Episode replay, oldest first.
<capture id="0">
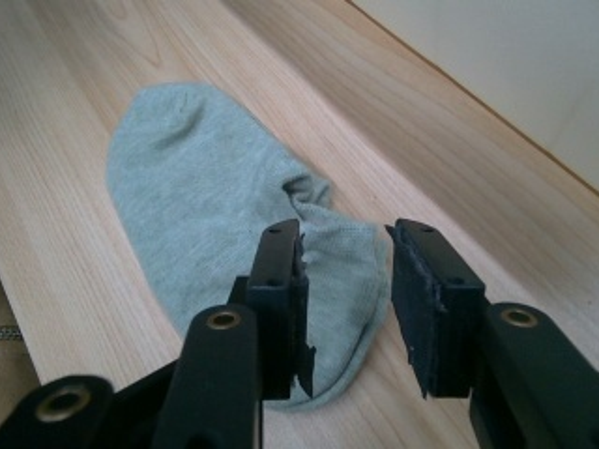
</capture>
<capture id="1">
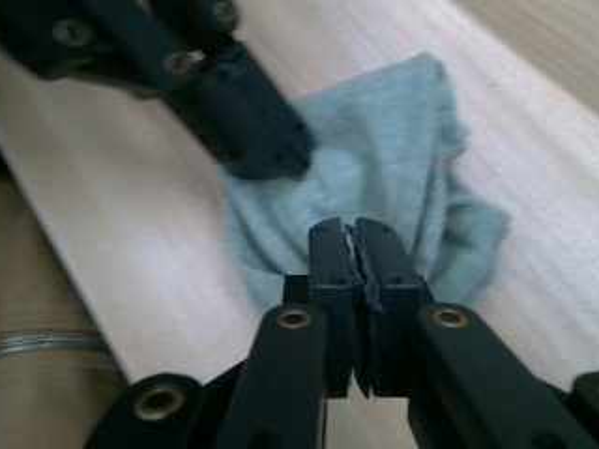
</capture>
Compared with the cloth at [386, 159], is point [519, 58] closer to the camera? no
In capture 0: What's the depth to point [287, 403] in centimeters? around 14.7 centimeters
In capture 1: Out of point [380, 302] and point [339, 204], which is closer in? point [380, 302]
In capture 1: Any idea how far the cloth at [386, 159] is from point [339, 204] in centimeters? around 1.6 centimeters
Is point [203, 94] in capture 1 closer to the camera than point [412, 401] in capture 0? yes
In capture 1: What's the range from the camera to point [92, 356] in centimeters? around 15.3 centimeters
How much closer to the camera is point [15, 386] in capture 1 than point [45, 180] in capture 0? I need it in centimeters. 6.0 centimeters
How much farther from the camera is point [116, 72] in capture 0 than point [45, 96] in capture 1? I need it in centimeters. 5.0 centimeters
